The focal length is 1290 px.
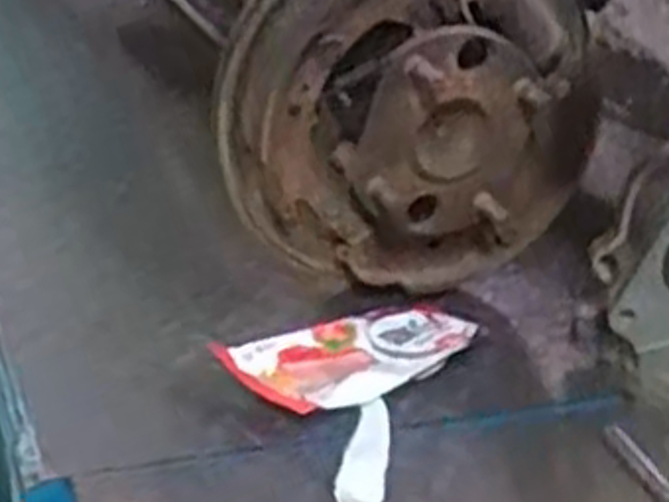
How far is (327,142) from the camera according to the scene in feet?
2.792

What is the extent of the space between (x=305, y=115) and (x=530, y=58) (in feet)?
0.501

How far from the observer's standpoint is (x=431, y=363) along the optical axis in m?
0.818

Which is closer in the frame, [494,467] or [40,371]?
[494,467]

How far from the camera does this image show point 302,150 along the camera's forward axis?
85.4 centimetres

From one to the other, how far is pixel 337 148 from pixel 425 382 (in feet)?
0.547

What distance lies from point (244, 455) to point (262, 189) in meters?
0.214

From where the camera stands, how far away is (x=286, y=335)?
81.4 centimetres

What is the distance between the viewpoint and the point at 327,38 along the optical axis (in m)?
0.804

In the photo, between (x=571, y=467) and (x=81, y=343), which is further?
(x=81, y=343)

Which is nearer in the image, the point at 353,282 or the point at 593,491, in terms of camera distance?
the point at 593,491

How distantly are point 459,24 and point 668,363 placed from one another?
10.02 inches

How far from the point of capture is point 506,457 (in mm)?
752

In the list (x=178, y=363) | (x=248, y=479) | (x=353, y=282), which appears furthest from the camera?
(x=353, y=282)

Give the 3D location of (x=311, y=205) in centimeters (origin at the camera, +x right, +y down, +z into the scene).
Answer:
(-1.5, -3.0, 86.9)

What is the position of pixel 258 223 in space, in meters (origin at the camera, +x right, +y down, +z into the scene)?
(-0.052, -0.019, 0.887)

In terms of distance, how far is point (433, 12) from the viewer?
32.46 inches

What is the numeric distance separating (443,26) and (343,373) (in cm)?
23.0

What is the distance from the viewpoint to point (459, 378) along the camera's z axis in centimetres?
83.3

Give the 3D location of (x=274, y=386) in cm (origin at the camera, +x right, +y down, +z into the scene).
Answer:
(-3.5, 7.9, 75.7)

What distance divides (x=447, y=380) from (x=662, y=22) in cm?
26.2

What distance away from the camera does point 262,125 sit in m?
0.838

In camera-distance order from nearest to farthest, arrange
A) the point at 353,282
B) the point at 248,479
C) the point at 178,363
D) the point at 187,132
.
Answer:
the point at 248,479 → the point at 178,363 → the point at 353,282 → the point at 187,132
